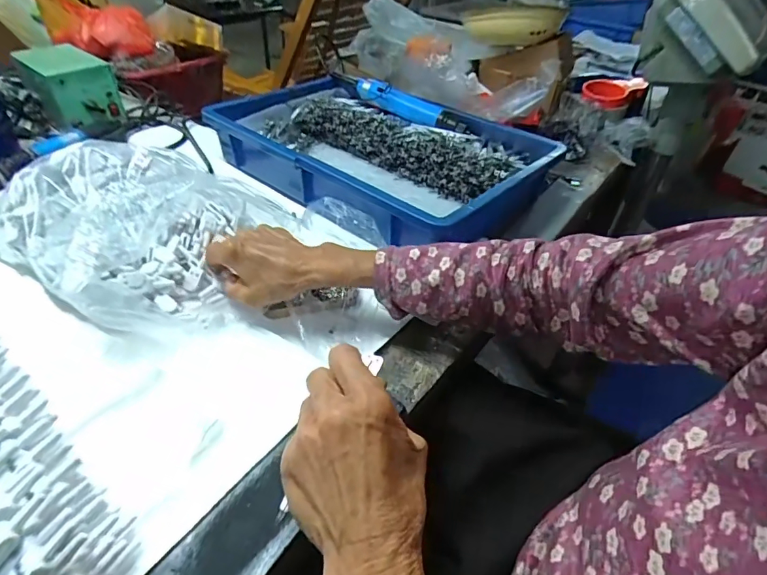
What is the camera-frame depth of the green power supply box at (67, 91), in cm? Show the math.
Edges: (11, 54), (124, 119)
Real size across the view ≈ 21.9 cm
Size in the image = sqrt((124 - 11)^2 + (119 - 54)^2) = 130 px
Focal length ≈ 460 px
Distance from the camera = focal length * real size / size in the image = 460 * 21.9 / 130 = 77.5 cm
